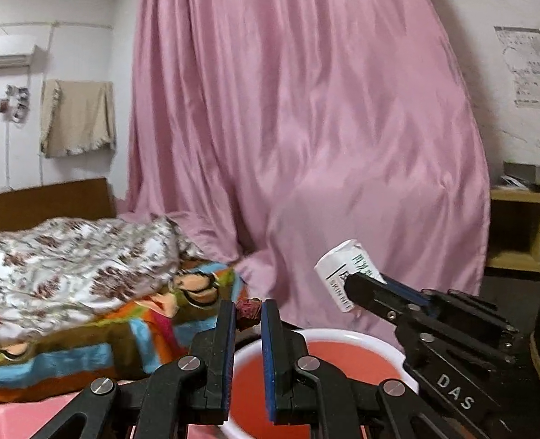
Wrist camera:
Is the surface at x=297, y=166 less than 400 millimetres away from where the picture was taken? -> No.
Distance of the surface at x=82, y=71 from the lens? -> Roughly 203.5 centimetres from the viewpoint.
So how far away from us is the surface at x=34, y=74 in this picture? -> That's 164.6 centimetres.
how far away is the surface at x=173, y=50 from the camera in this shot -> 124.5 centimetres, roughly.
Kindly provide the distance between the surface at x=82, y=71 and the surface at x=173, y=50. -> About 163.6 centimetres.
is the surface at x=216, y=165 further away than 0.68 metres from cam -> Yes.
